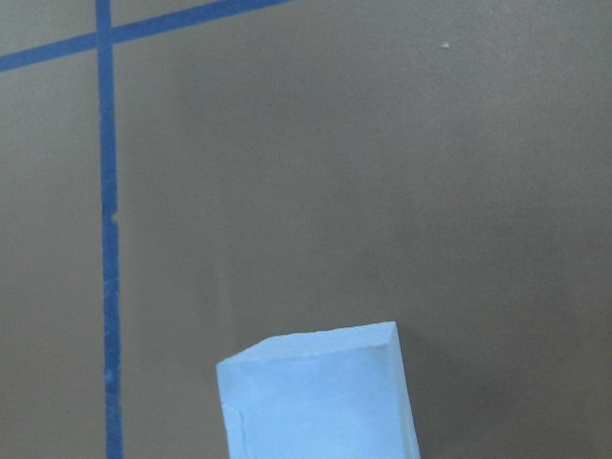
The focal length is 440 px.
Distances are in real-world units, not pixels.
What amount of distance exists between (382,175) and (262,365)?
10.5 centimetres

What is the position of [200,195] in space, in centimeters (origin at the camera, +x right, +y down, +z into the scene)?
(-5.5, -1.7, 22.9)

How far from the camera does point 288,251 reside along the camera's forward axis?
0.215 metres

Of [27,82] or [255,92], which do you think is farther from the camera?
[27,82]

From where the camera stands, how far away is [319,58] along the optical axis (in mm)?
220

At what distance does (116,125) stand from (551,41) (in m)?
0.221

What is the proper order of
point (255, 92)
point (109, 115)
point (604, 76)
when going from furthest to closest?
point (109, 115), point (255, 92), point (604, 76)

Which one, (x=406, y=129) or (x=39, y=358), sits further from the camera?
(x=39, y=358)

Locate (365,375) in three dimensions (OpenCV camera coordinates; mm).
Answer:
(19, 47, 141)

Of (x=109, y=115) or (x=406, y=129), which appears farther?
(x=109, y=115)

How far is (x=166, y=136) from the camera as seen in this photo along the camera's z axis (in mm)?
237

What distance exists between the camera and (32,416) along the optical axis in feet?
0.790

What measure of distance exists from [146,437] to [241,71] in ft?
0.636

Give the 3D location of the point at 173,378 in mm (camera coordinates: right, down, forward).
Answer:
(-67, 76, 223)

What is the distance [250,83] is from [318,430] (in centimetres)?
16.7

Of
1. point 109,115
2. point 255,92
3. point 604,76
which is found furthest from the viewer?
point 109,115

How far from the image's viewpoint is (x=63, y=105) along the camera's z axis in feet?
0.836

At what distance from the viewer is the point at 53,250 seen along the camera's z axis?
0.812 ft

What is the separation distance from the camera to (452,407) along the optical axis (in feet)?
0.624

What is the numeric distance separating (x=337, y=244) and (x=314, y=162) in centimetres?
4.2

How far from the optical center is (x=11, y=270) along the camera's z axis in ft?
0.831

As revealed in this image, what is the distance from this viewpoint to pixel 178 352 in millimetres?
223

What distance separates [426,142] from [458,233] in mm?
45
